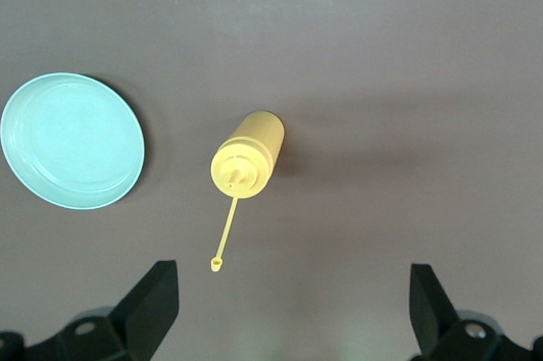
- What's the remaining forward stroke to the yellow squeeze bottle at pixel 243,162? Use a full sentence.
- The forward distance from the fingertips along the gripper's axis to the yellow squeeze bottle at pixel 243,162 is 0.242 meters.
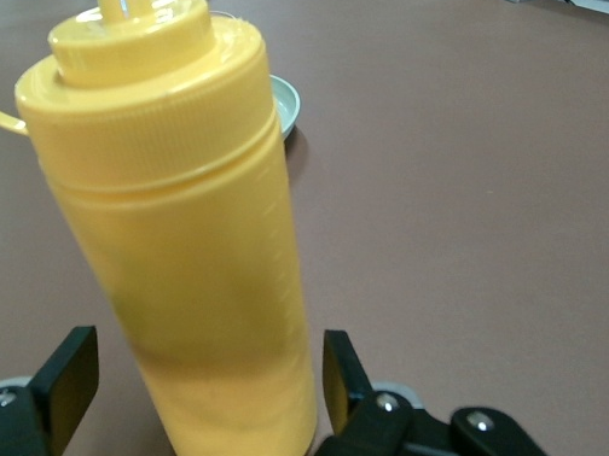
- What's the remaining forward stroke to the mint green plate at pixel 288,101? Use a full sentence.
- The forward distance from the fingertips along the gripper's axis to the mint green plate at pixel 288,101 is 0.264 meters.
